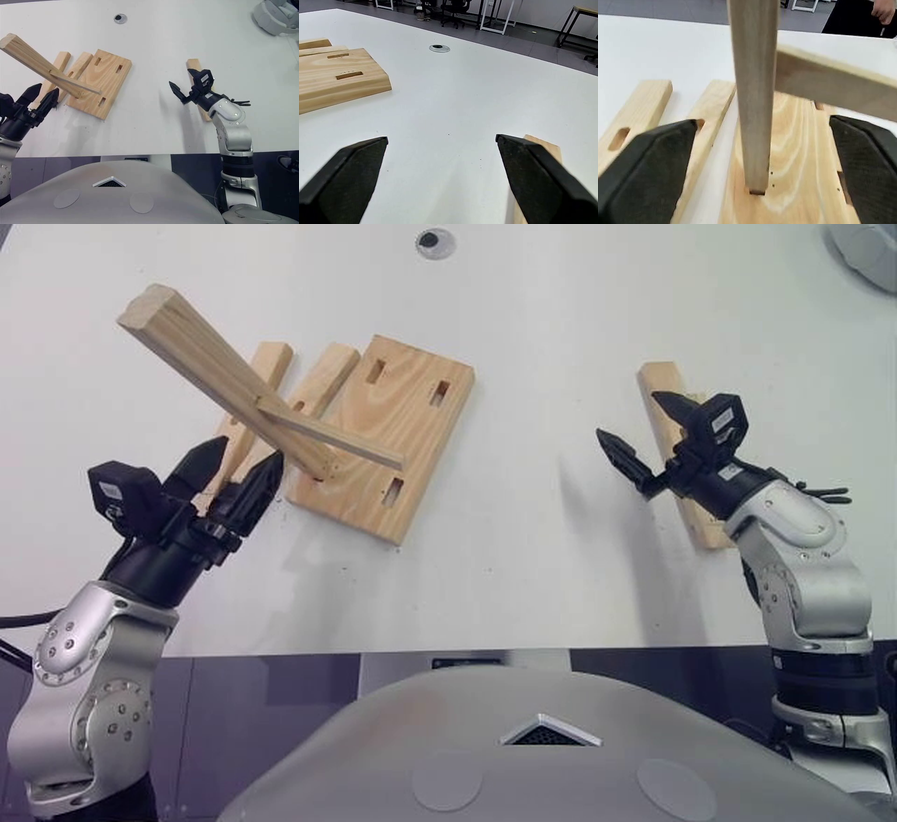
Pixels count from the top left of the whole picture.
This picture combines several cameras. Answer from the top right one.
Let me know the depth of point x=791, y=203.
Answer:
5.7 inches.
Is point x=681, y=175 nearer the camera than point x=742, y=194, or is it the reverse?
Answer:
Point x=681, y=175.
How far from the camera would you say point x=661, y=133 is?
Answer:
2.8 inches.
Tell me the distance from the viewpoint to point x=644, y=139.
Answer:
2.7 inches.
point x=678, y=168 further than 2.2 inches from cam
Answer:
Yes.
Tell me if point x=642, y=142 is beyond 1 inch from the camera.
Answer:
Yes.
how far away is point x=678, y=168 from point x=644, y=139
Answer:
0.8 inches.
